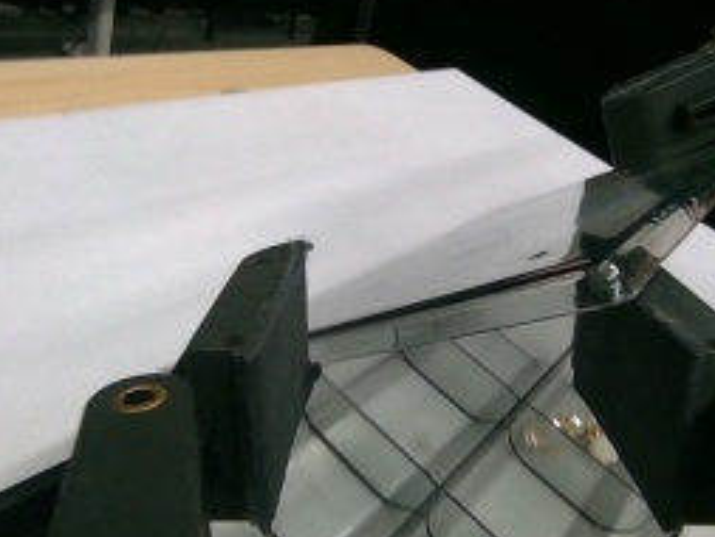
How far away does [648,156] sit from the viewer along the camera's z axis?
179 millimetres

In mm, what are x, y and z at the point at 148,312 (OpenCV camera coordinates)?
(-81, 17, 243)

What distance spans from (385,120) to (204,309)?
0.26 metres

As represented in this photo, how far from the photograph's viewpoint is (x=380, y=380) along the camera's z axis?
0.814 ft

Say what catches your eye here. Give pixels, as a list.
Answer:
- thin clear lid [498, 244]

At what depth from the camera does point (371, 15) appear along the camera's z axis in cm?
143.2

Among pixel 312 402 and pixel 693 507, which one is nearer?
pixel 693 507

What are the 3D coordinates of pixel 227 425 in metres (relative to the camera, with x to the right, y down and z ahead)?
(-0.015, 0.019, 0.074)

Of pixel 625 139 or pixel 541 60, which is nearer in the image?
pixel 625 139

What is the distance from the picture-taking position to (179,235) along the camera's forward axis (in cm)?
28.2

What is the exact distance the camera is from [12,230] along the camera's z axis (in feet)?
0.83

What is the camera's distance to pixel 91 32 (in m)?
1.59

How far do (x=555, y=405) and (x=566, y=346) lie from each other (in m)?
0.05

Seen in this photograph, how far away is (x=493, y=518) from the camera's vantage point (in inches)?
8.45

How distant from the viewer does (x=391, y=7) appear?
1.39m

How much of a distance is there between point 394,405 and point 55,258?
0.482 feet

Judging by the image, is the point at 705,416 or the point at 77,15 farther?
the point at 77,15

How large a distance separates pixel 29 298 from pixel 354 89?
31.7cm
